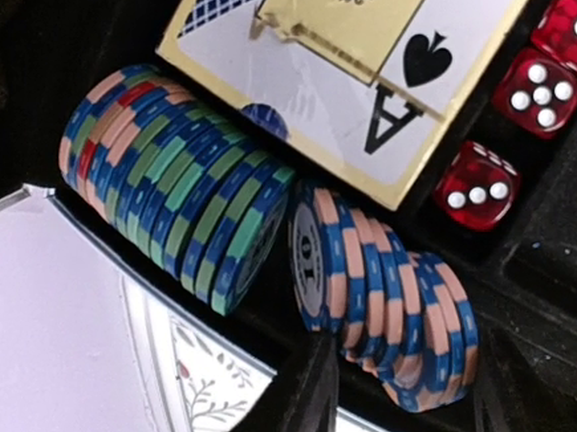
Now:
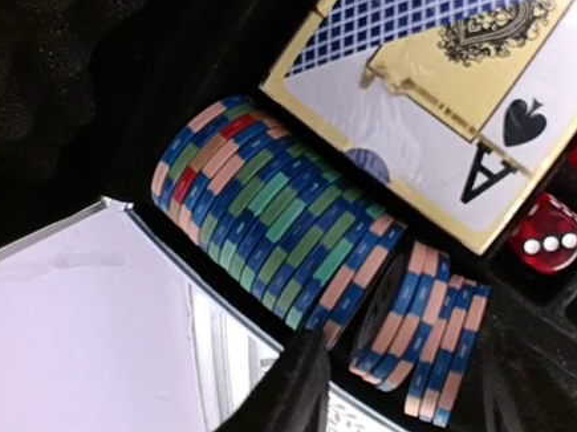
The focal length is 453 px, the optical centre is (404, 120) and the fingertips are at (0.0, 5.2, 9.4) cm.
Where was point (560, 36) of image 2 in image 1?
out of view
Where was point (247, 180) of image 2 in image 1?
[143, 148]
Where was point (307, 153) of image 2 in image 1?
[208, 115]
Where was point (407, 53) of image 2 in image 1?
out of view
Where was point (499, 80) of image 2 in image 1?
[395, 15]
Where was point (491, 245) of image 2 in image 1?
[405, 200]
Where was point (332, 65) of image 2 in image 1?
[222, 19]
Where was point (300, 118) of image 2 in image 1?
[195, 78]
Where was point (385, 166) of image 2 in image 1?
[282, 120]
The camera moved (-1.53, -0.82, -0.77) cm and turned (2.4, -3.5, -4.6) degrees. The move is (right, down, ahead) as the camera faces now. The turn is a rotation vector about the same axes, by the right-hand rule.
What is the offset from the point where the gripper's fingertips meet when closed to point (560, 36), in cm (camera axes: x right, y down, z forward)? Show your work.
Same point in image 1: out of view, so can't triangulate
Estimated depth: about 9.3 cm
Right of the camera: about 3.4 cm
Down from the camera: about -1.8 cm
From the fingertips = (right, down, depth) - fingertips = (3.4, -1.8, 9.3) - (0.0, 5.2, 9.4) = (3.4, -7.0, -0.1) cm
Would the fingertips close on that exact spot? no
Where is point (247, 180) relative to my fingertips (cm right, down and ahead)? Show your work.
Same point in image 1: (143, 148)
Lens distortion: too large to triangulate
Estimated depth: about 9.5 cm
Right of the camera: about -3.5 cm
Down from the camera: about 1.3 cm
From the fingertips = (right, down, depth) - fingertips = (-3.5, 1.3, 9.5) - (0.0, 5.2, 9.4) = (-3.5, -3.9, 0.1) cm
Would the fingertips close on that exact spot? no
